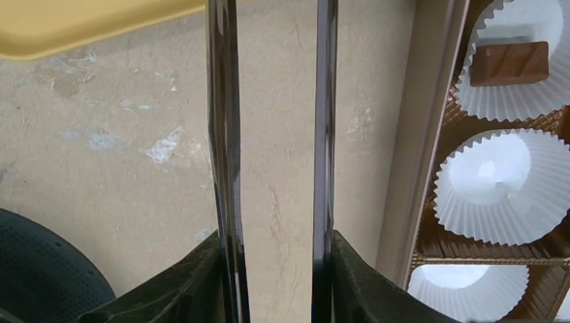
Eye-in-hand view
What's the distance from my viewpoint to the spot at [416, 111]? approximately 20.6 centimeters
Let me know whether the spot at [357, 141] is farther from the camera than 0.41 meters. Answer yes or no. no
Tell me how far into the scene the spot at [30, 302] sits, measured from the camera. approximately 31.0 centimeters
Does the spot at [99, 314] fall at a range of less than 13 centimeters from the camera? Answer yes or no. yes
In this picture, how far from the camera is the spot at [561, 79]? approximately 20.5 centimeters
